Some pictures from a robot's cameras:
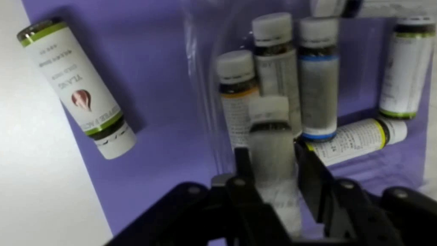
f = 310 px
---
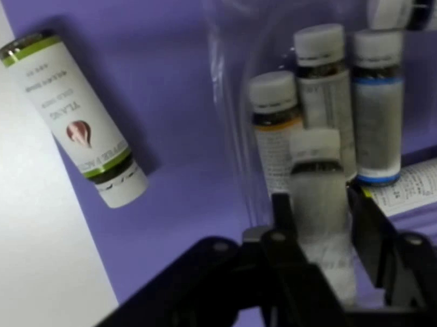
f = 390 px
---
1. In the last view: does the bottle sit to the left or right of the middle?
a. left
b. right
a
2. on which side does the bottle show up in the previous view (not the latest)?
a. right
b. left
b
